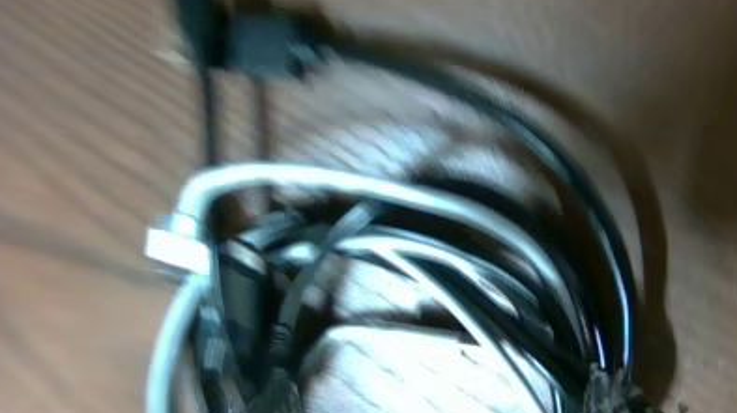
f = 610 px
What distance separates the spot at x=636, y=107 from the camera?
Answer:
0.111 m
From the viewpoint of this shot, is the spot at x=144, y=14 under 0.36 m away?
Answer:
yep
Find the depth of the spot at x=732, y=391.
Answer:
0.117 m
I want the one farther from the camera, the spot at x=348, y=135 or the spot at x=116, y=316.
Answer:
the spot at x=116, y=316
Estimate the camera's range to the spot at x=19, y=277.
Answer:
0.208 m
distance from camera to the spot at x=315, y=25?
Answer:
0.137 m
